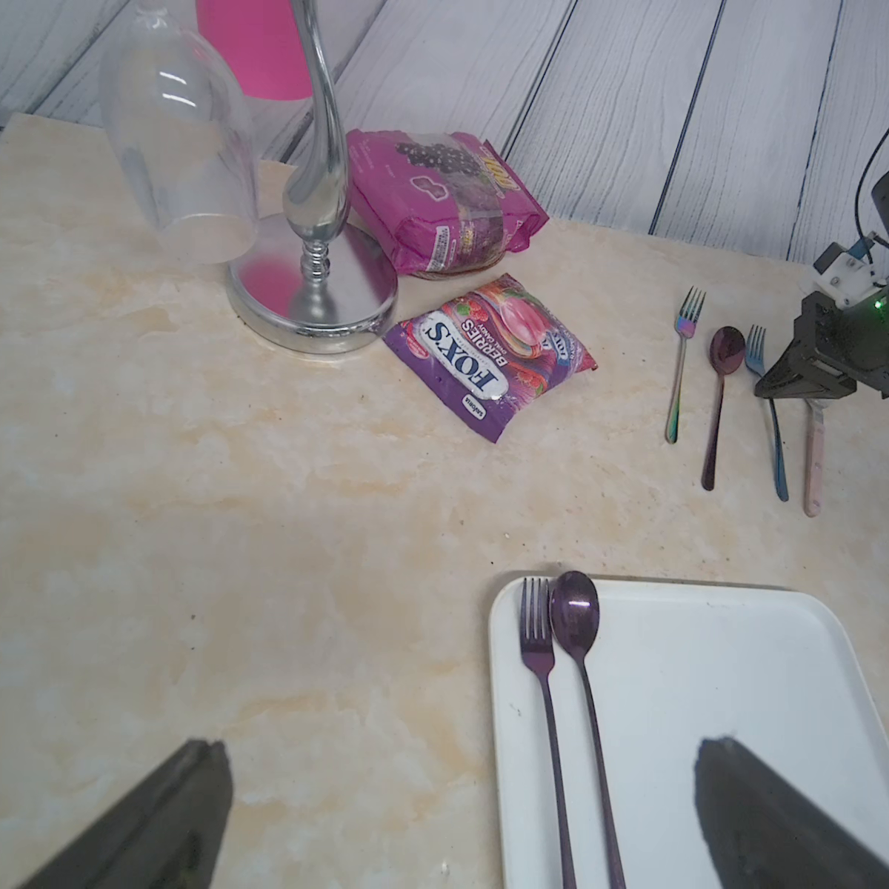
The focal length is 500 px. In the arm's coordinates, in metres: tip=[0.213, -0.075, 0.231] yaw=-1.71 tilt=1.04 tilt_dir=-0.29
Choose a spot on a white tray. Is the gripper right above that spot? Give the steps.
White tray: at (707, 661)
Going straight down, the gripper lands at: (337, 772)
Gap right in the picture ≈ 0.259 m
Gap up in the picture ≈ 0.067 m
Picture right, in the arm's axes = (cos(yaw), sin(yaw)) = (cos(-1.71), sin(-1.71)) = (-0.139, -0.990)
Picture up, in the arm's axes = (-sin(yaw), cos(yaw)) = (0.990, -0.139)
Move = gap right · picture right + gap up · picture up = 0.259 · (-0.139, -0.990) + 0.067 · (0.990, -0.139) = (0.030, -0.266) m
New position = tip + move = (0.213, -0.075) + (0.030, -0.266) = (0.243, -0.341) m
Length of the move = √(0.030² + (-0.266)²) = 0.268 m
Lined up (within 0.02 m)? 0.268 ≥ 0.02, so no
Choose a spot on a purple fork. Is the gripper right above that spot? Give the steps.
Purple fork: at (535, 624)
Going straight down, the gripper lands at: (337, 772)
Gap right in the picture ≈ 0.121 m
Gap up in the picture ≈ 0.080 m
Picture right, in the arm's axes = (cos(yaw), sin(yaw)) = (cos(-1.71), sin(-1.71)) = (-0.139, -0.990)
Picture up, in the arm's axes = (-sin(yaw), cos(yaw)) = (0.990, -0.139)
Move = gap right · picture right + gap up · picture up = 0.121 · (-0.139, -0.990) + 0.080 · (0.990, -0.139) = (0.062, -0.131) m
New position = tip + move = (0.213, -0.075) + (0.062, -0.131) = (0.275, -0.206) m
Length of the move = √(0.062² + (-0.131)²) = 0.145 m
Lined up (within 0.02 m)? 0.145 ≥ 0.02, so no
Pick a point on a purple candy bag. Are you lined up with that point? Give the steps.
Purple candy bag: at (446, 208)
Going straight down, the gripper lands at: (337, 772)
Gap right in the picture ≈ 0.043 m
Gap up in the picture ≈ 0.383 m
Picture right, in the arm's axes = (cos(yaw), sin(yaw)) = (cos(-1.71), sin(-1.71)) = (-0.139, -0.990)
Picture up, in the arm's axes = (-sin(yaw), cos(yaw)) = (0.990, -0.139)
Move = gap right · picture right + gap up · picture up = 0.043 · (-0.139, -0.990) + 0.383 · (0.990, -0.139) = (0.373, -0.096) m
New position = tip + move = (0.213, -0.075) + (0.373, -0.096) = (0.586, -0.171) m
Length of the move = √(0.373² + (-0.096)²) = 0.385 m
Lined up (within 0.02 m)? 0.385 ≥ 0.02, so no
